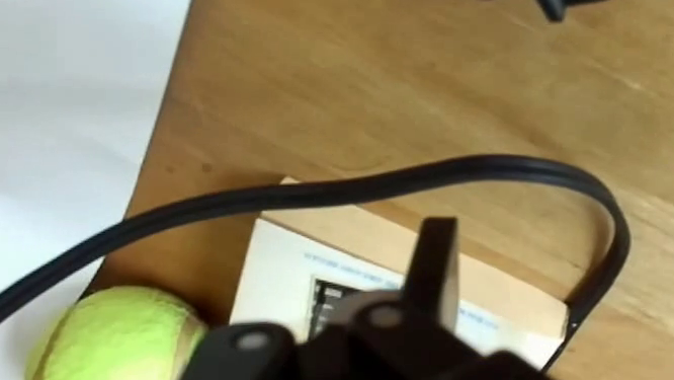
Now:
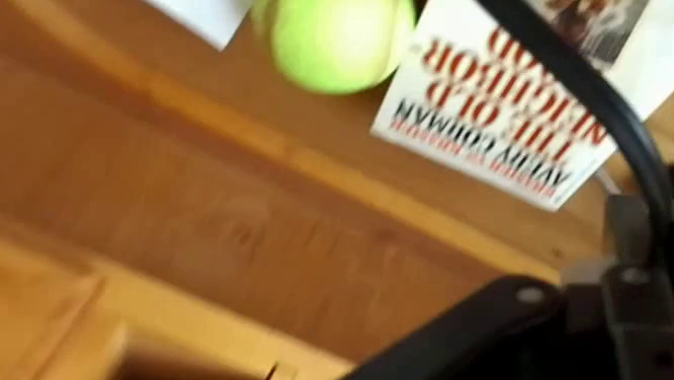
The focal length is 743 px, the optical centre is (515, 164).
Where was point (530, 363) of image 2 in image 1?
on the gripper
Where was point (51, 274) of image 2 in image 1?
out of view
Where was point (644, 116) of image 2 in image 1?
out of view
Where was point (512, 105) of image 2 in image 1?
out of view
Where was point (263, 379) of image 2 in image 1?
out of view
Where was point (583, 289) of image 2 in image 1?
on the gripper
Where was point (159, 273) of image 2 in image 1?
out of view
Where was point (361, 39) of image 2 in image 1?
out of view
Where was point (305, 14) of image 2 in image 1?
out of view
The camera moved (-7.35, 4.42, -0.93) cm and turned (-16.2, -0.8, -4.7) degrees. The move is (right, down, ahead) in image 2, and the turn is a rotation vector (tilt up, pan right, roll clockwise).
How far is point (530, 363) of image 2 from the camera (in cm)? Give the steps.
Same point in image 1: it moves with the camera, so can't triangulate
Estimated depth ≈ 11.6 cm
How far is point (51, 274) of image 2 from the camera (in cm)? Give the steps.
Same point in image 1: out of view, so can't triangulate
Estimated depth ≈ 25.4 cm
